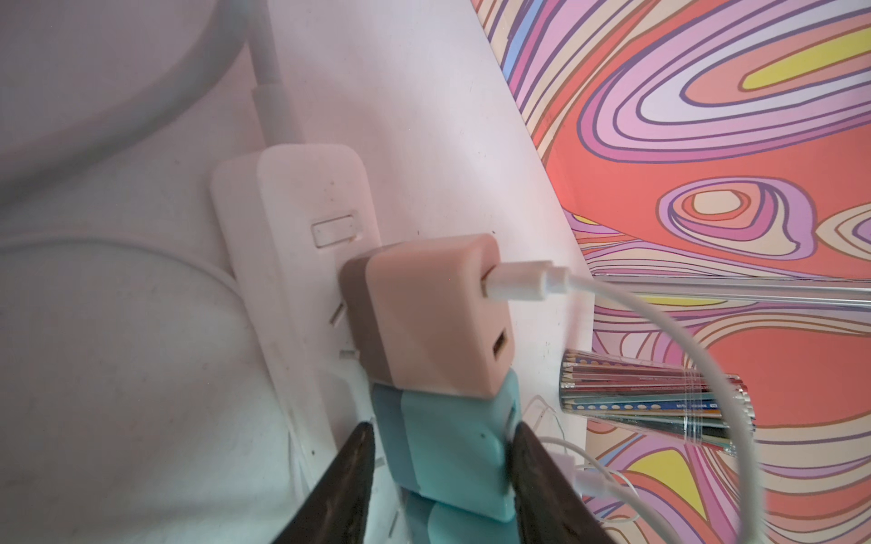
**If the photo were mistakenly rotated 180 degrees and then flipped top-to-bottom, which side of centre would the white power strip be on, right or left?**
right

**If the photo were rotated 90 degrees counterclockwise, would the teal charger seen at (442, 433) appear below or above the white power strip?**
above

